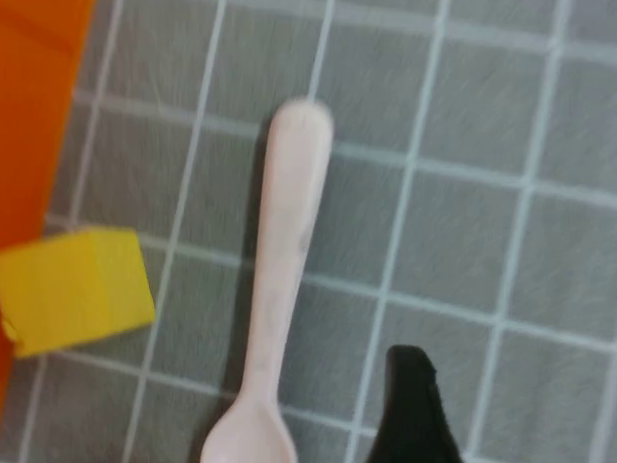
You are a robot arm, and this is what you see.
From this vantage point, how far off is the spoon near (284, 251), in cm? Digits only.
20.5

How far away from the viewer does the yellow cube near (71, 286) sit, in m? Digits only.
0.185

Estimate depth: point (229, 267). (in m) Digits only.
0.217

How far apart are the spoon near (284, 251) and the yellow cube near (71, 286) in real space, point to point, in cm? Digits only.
6.7

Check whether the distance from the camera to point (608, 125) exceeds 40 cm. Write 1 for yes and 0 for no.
0

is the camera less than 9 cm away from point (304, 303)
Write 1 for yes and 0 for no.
0

